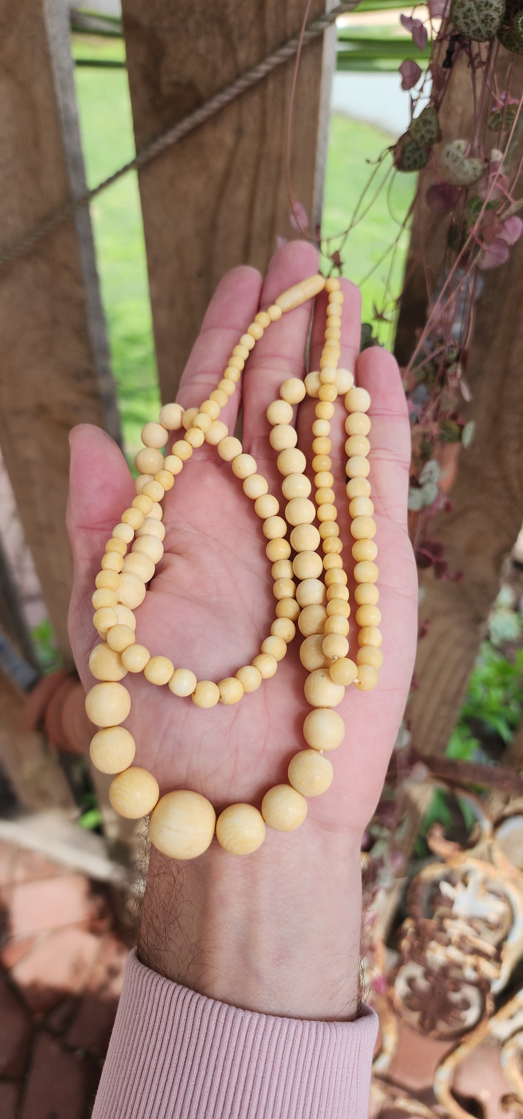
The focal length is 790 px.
Does the small round bead seen at (x=182, y=825) measure less than 4.3 cm from side to side? Answer: yes
Find the depth of the small round bead seen at (x=182, y=825). Roughly is fine. Tell me briefly. Answer: 20 cm.
